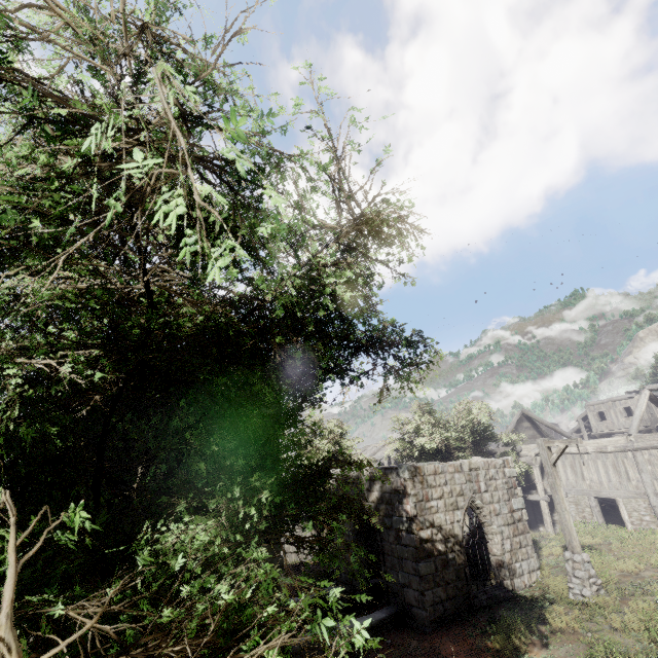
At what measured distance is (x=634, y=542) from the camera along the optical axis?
13695mm

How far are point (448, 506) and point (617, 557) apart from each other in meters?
7.88

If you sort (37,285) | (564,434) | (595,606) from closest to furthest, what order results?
1. (37,285)
2. (595,606)
3. (564,434)

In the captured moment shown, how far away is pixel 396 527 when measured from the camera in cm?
1182

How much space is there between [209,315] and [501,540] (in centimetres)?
1439

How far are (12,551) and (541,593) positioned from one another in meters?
16.3

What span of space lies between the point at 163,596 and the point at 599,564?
16207 millimetres

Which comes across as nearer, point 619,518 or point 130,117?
point 130,117

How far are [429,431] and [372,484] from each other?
9.49 meters

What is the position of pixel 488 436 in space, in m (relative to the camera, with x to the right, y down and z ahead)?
(10.59, 7.12, 21.80)

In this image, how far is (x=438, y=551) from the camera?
11266 mm

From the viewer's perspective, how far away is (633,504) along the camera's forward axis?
18.7m

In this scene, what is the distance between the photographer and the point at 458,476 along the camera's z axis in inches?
506

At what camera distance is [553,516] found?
22.2 metres

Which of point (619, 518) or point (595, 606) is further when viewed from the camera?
point (619, 518)

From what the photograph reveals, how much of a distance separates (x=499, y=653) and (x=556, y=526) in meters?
17.7

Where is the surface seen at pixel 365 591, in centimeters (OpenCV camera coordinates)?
(147, 1058, 1325)

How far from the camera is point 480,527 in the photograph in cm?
1499

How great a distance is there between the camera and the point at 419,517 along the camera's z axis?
11.4m

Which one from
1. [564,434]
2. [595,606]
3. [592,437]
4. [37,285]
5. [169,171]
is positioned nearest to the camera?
[169,171]

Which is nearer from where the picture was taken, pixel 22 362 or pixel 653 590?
pixel 22 362

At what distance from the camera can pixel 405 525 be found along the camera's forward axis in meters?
11.5

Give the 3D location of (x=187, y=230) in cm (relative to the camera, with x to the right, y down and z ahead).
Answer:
(-45, -32, 106)
